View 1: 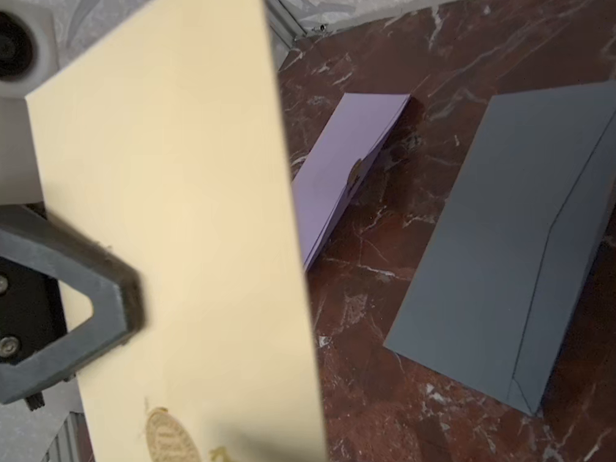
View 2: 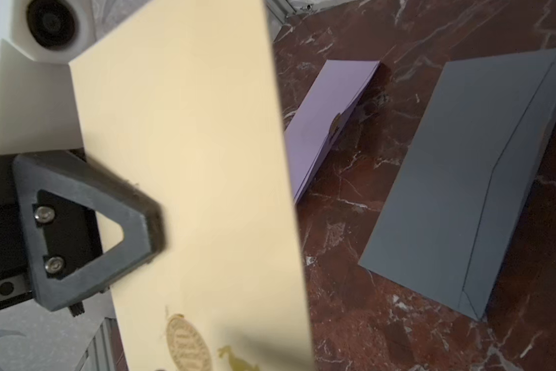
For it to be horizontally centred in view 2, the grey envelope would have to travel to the left.
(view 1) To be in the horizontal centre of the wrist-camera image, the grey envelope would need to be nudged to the left.
